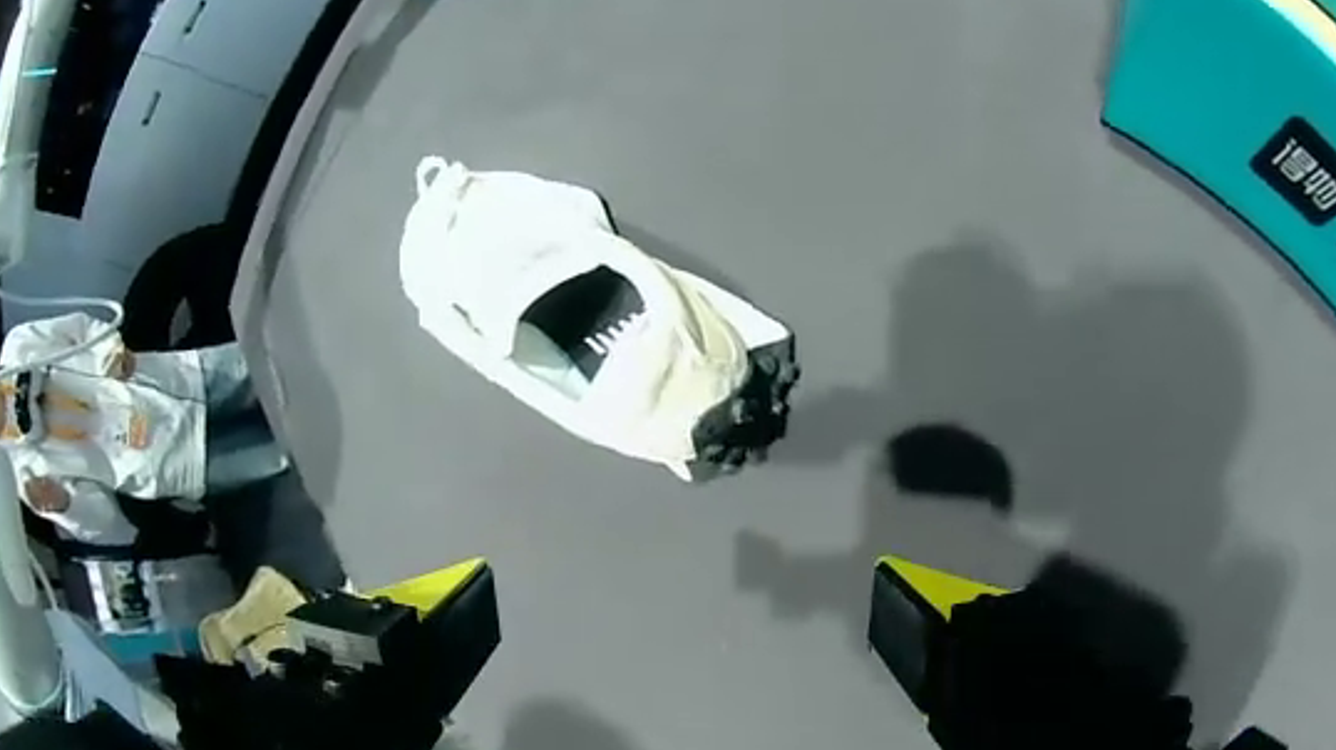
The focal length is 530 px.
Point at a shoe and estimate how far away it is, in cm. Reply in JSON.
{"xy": [627, 348], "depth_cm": 17.2}
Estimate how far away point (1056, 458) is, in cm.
20.1
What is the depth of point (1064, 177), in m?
0.20
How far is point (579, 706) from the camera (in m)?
0.30
